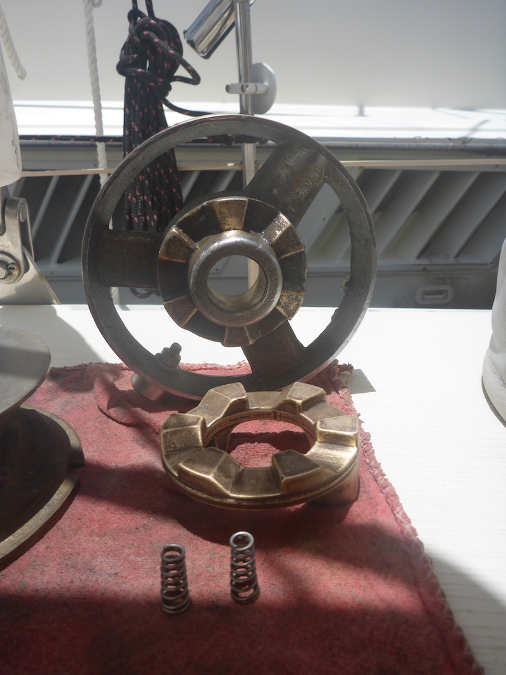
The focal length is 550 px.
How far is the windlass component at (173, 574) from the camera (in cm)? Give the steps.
Endpoints: (174, 543), (175, 613)
Actual span: about 3.1 cm
Span in pixels = sqrt((175 - 174)^2 + (613 - 543)^2) = 70 px
Depth = focal length * actual span / span in pixels = 550 * 3.1 / 70 = 24.4 cm
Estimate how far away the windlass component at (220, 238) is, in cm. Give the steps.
Endpoints: (81, 256), (377, 258)
Actual span: about 20.1 cm
Span in pixels = sqrt((377 - 81)^2 + (258 - 256)^2) = 296 px
Depth = focal length * actual span / span in pixels = 550 * 20.1 / 296 = 37.3 cm
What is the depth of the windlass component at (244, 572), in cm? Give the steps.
Endpoints: (242, 531), (246, 604)
Actual span: about 3.2 cm
Span in pixels = sqrt((246 - 242)^2 + (604 - 531)^2) = 73 px
Depth = focal length * actual span / span in pixels = 550 * 3.2 / 73 = 24.1 cm
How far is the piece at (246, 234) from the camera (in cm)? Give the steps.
Endpoints: (81, 256), (376, 256)
Actual span: about 20.0 cm
Span in pixels = 376 - 81 = 295 px
Depth = focal length * actual span / span in pixels = 550 * 20.0 / 295 = 37.3 cm
